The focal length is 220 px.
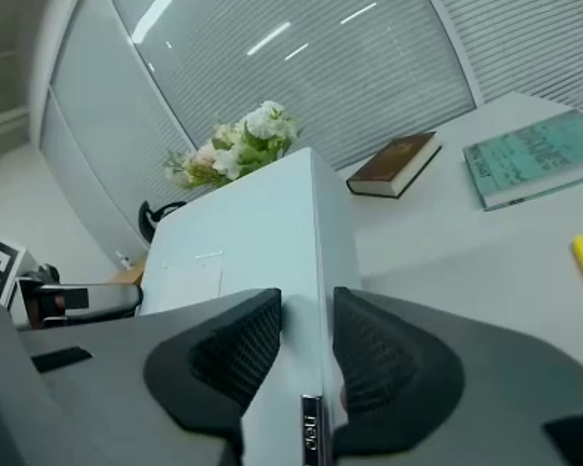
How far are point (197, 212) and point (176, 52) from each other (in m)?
0.988

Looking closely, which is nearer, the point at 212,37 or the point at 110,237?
the point at 212,37

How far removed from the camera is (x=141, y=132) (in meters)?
1.018

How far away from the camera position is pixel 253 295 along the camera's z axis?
110 millimetres

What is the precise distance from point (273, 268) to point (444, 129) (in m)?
0.717

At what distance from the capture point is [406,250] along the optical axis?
0.337 m

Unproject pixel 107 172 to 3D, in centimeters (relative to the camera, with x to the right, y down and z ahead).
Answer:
(-135.3, -36.8, 134.2)

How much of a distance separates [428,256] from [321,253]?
0.841ft

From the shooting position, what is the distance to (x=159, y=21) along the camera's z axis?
0.620 meters

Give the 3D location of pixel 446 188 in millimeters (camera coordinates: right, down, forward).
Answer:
(302, -74, 376)

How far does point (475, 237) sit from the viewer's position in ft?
0.872

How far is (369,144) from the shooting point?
0.736 metres

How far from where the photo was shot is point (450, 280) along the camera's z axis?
0.833ft

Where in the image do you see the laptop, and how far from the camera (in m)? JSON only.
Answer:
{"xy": [258, 227], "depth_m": 0.142}

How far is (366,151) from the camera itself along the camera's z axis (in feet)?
2.481

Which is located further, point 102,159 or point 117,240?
point 117,240

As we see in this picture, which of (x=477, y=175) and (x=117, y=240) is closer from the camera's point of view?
(x=477, y=175)

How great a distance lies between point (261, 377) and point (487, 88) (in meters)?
0.908
